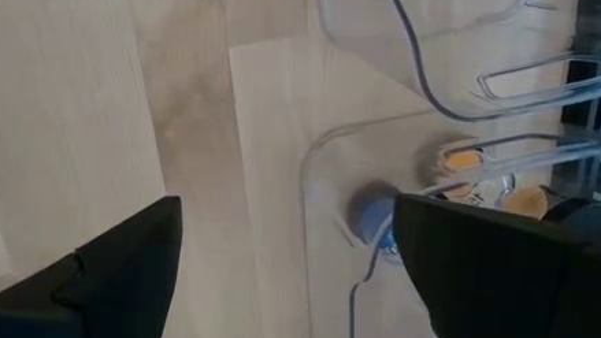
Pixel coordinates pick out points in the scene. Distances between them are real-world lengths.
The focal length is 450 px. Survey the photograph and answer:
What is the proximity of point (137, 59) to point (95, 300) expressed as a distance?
19.0cm

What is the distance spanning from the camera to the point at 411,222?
0.332 ft

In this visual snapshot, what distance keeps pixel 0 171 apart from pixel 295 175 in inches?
6.62

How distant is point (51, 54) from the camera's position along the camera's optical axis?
20.7cm

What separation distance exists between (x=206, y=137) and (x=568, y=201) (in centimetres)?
19.2

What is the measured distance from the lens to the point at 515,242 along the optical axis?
0.076 m

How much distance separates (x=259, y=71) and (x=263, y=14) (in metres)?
0.032

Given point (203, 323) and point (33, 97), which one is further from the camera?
point (203, 323)

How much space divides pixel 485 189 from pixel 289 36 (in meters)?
0.173

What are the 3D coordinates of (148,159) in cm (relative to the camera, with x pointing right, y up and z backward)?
(-8.7, 0.5, -24.7)

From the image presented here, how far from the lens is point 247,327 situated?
320 millimetres

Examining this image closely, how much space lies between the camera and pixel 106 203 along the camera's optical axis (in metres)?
0.247

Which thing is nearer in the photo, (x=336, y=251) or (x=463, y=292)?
(x=463, y=292)

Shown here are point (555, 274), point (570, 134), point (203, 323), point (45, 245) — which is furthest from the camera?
point (570, 134)

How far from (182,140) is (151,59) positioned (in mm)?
49

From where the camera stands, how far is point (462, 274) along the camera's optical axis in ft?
0.276

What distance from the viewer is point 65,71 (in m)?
0.213

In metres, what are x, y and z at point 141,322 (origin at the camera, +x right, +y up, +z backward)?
(-0.028, -0.027, -0.077)

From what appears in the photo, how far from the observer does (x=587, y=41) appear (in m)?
0.324

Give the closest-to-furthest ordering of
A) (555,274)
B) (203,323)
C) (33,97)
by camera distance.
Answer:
(555,274), (33,97), (203,323)

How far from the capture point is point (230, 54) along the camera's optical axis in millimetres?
241

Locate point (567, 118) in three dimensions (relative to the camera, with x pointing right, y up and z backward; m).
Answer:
(0.194, 0.038, -0.347)

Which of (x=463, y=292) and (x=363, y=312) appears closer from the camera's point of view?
(x=463, y=292)
